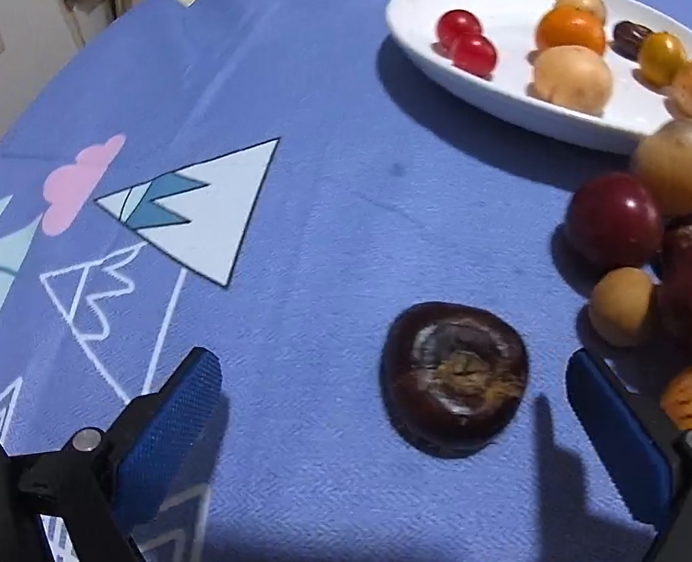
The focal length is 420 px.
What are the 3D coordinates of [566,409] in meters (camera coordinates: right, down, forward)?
(0.070, 0.044, 0.119)

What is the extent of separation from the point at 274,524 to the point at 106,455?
0.211 ft

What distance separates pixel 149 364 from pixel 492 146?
0.183m

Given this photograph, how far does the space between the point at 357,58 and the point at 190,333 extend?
0.207m

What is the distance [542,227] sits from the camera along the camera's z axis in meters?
0.160

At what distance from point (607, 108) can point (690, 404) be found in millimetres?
180

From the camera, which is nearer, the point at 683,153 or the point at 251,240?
the point at 683,153

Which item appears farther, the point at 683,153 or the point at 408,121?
the point at 408,121

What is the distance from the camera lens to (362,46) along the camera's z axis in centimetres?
26.4

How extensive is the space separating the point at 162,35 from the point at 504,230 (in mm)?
371

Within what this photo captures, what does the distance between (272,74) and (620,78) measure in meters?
0.237

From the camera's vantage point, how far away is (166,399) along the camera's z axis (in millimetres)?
89

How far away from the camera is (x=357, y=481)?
118mm

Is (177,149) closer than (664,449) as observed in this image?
No

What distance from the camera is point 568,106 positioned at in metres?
0.176

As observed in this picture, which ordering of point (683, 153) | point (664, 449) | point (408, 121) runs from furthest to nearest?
1. point (408, 121)
2. point (683, 153)
3. point (664, 449)

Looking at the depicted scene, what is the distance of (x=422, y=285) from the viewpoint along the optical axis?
153 millimetres

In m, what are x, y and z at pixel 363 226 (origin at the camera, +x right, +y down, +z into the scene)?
(0.007, -0.023, 0.172)

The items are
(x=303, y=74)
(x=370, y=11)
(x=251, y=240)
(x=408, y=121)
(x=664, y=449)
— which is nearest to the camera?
(x=664, y=449)

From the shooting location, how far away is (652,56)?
18.6cm

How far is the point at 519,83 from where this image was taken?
0.686ft

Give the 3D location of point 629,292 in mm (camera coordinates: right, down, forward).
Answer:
(92, 6, 115)

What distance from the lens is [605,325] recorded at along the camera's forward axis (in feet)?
0.396
